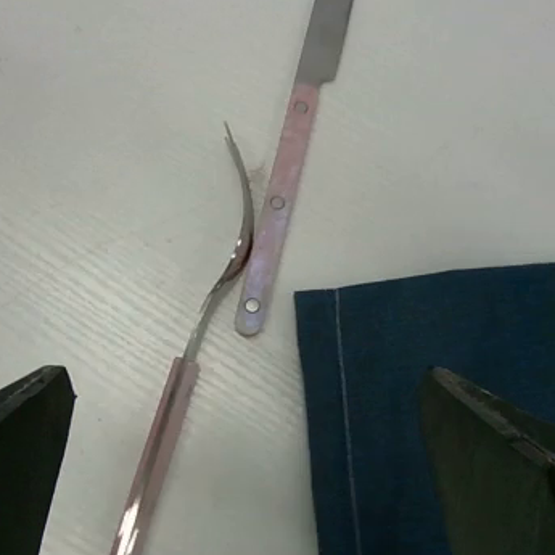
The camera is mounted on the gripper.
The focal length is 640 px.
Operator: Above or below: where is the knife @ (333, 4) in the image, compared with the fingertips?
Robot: above
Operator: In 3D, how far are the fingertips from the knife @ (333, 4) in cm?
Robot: about 21.9 cm
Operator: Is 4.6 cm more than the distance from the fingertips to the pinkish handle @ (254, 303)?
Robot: no
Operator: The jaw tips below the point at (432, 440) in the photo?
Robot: no
